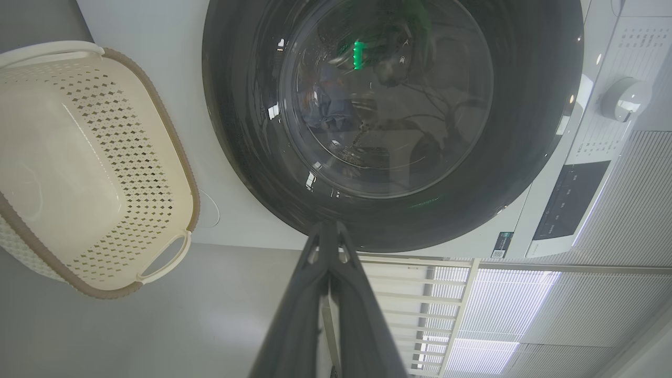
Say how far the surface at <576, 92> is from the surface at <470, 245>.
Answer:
Straight line: 28.3 cm.
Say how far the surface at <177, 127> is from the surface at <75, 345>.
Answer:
Straight line: 36.1 cm.
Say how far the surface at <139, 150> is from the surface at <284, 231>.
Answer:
Straight line: 28.4 cm.
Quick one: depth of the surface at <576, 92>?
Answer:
Looks like 28.2 cm.
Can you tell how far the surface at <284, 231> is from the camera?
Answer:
51.1 cm.
